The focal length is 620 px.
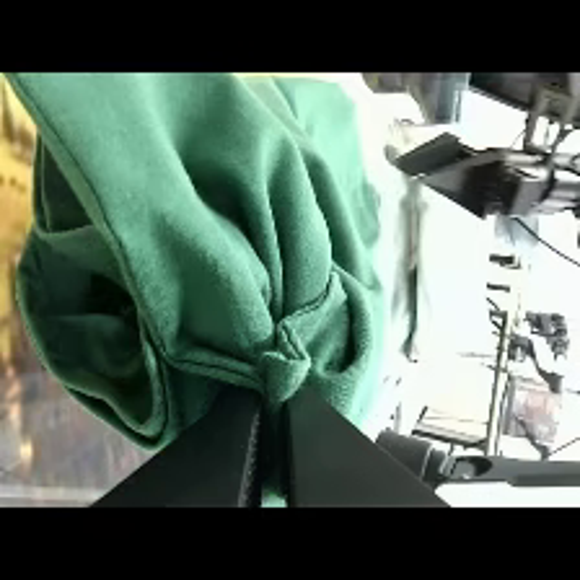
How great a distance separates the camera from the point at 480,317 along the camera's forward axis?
102.1 centimetres

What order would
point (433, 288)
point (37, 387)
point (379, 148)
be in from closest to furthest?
1. point (37, 387)
2. point (379, 148)
3. point (433, 288)

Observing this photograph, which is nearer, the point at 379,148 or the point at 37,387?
the point at 37,387

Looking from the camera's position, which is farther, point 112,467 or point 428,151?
point 428,151

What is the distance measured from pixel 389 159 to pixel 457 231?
0.863ft

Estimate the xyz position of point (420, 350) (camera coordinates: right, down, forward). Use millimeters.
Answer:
(246, 83, 1018)

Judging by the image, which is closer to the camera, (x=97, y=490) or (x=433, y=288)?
(x=97, y=490)

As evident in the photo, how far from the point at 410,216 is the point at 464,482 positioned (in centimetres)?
36.0

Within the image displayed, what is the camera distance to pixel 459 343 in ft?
3.361

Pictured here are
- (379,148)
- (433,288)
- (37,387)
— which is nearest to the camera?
(37,387)

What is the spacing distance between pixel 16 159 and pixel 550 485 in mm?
702

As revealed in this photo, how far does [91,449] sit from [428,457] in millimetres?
558

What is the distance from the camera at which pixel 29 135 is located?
0.252m

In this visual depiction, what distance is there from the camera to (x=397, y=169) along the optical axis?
770 mm

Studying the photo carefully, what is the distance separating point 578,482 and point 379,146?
0.455 m

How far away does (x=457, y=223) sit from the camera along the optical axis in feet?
3.105

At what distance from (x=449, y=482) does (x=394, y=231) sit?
32.2cm

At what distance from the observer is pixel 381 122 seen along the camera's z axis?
2.261 feet

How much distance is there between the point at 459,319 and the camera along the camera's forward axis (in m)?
1.000

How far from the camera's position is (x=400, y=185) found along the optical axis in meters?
0.794

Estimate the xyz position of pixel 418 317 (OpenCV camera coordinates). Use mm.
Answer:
(235, 27, 989)

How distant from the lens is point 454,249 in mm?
955

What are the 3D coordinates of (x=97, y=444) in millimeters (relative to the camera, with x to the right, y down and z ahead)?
(-91, 76, 327)
